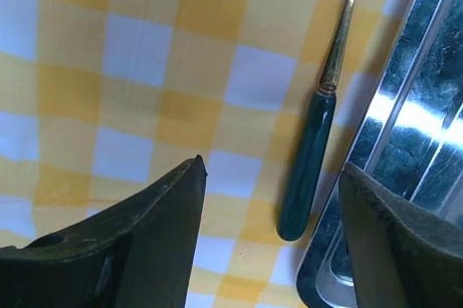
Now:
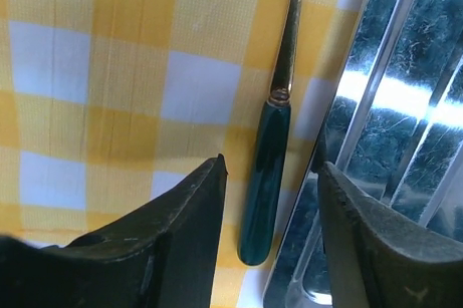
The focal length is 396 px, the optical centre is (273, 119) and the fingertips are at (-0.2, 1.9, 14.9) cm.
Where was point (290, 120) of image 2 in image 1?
[335, 109]
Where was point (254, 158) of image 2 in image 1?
[299, 142]
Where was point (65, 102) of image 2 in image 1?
[143, 85]
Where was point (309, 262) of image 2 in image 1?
[339, 244]
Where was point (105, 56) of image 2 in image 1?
[183, 47]
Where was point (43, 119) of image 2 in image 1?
[122, 100]
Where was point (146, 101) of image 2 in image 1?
[212, 87]
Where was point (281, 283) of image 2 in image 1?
[315, 260]
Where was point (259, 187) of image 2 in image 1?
[302, 168]
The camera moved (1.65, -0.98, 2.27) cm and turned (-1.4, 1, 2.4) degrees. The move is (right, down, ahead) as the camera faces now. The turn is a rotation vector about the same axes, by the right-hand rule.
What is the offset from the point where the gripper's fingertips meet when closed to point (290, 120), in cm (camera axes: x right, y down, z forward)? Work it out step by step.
Same point in image 1: (335, 109)
Lens distortion: small
Corrected for the turn = (335, 109) rotated by (1.4, -1, -2.4) degrees = (327, 97)
Parallax in x = 327 − 290 = 37 px
Pixels from centre = 327 − 273 = 54 px
Depth = (focal length × move right − pixels from centre × move ahead) ÷ parallax = (396 × 1.65 − 54 × 2.27) ÷ 37 = (653.4 − 122.58) ÷ 37 = 530.82 ÷ 37 = 14.3 cm
Right of the camera = (x − centre x) × depth ÷ focal length = (290 − 273) × 14.3 ÷ 396 = 0.6 cm
Down from the camera = (y − centre y) × depth ÷ focal length = (120 − 119) × 14.3 ÷ 396 = 0.0 cm
Offset = (right, down, depth) − fingertips = (0.6, 0.0, 14.3) − (-0.2, 1.9, 14.9) = (0.8, -1.9, -0.6) cm
Is that point where the fingertips would close? maybe
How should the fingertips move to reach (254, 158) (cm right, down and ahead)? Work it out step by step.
Same point in image 1: (299, 142)
Lens distortion: small
Corrected for the turn = (299, 142) rotated by (1.4, -1, -2.4) degrees = (293, 131)
Parallax in x = 293 − 254 = 39 px
Pixels from centre = 293 − 273 = 20 px
Depth = (focal length × move right − pixels from centre × move ahead) ÷ parallax = (396 × 1.65 − 20 × 2.27) ÷ 39 = (653.4 − 45.4) ÷ 39 = 608 ÷ 39 = 15.6 cm
Right of the camera = (x − centre x) × depth ÷ focal length = (254 − 273) × 15.6 ÷ 396 = -0.7 cm
Down from the camera = (y − centre y) × depth ÷ focal length = (158 − 119) × 15.6 ÷ 396 = 1.5 cm
Offset = (right, down, depth) − fingertips = (-0.7, 1.5, 15.6) − (-0.2, 1.9, 14.9) = (-0.5, -0.4, 0.7) cm
Is that point where the fingertips would close? maybe
